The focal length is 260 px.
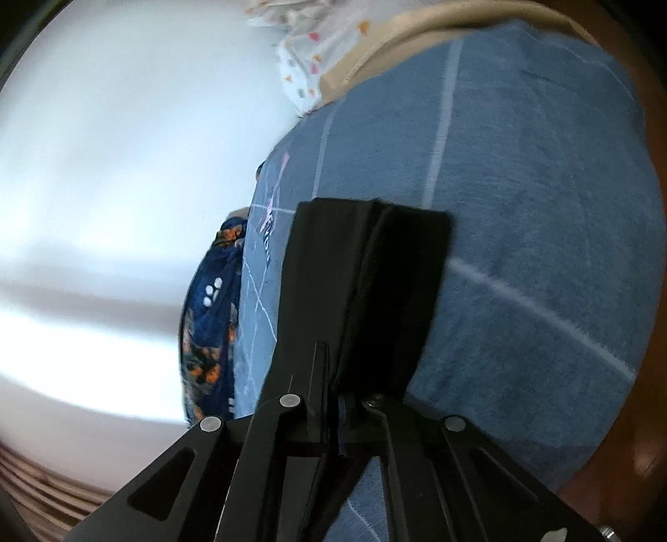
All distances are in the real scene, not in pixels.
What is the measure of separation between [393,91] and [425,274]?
0.099m

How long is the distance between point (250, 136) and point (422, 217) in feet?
2.117

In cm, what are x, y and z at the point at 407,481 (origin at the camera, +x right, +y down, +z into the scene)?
(1.8, 4.6, 4.5)

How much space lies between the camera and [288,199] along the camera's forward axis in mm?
251

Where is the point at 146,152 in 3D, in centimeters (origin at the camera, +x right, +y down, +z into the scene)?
(-47.4, -34.0, 47.2)

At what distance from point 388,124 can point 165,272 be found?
0.680 m

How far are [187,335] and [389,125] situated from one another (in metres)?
0.623

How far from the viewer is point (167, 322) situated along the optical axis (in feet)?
2.068

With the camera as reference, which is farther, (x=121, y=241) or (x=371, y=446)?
(x=121, y=241)

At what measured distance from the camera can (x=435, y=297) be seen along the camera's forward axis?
87mm

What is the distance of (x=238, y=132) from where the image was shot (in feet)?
1.800

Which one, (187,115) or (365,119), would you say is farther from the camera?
(187,115)

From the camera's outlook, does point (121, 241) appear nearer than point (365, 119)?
No

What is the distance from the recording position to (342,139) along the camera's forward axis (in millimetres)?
151

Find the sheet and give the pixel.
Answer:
(520, 208)

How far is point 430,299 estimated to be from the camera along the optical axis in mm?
88

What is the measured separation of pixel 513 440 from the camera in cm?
4.9

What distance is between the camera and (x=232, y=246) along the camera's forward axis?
23.15 inches
